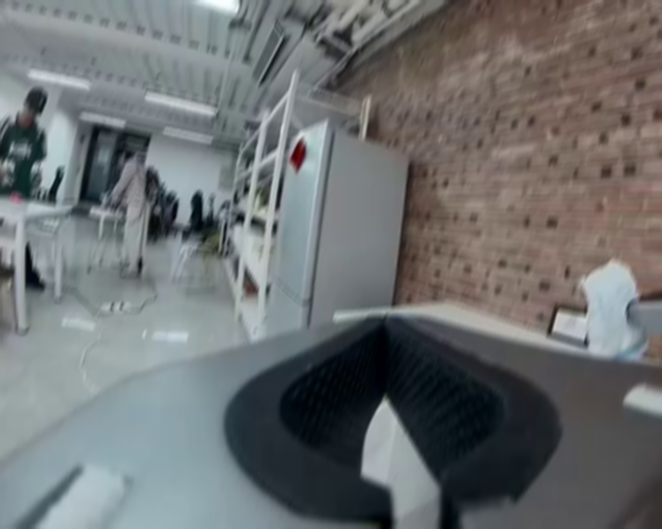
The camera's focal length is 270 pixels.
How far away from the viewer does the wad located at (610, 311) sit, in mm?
180 millimetres
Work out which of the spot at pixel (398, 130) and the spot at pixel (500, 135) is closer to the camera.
the spot at pixel (500, 135)
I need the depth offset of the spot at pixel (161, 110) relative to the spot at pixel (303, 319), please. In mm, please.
2634 millimetres
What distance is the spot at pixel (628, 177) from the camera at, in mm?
528 millimetres
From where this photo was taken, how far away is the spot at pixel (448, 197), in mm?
1242 millimetres
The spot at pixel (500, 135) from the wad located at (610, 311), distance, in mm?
1073 millimetres
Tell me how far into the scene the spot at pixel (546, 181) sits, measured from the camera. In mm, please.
788 millimetres
